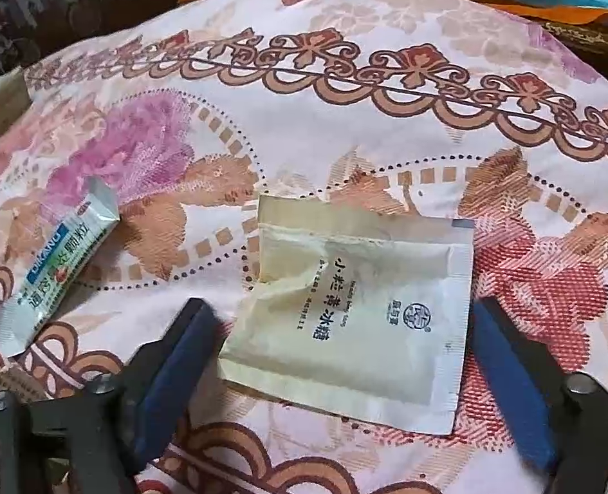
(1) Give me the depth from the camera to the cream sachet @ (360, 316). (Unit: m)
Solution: Approximately 0.106 metres.
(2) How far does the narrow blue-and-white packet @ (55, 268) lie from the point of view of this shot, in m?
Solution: I'd say 0.127 metres.
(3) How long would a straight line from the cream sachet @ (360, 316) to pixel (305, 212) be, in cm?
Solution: Somewhere around 3.8 centimetres.
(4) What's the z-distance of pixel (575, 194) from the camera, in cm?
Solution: Maybe 11.5 centimetres.
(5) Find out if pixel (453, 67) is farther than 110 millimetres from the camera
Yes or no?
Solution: yes
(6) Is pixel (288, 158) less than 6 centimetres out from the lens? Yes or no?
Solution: no
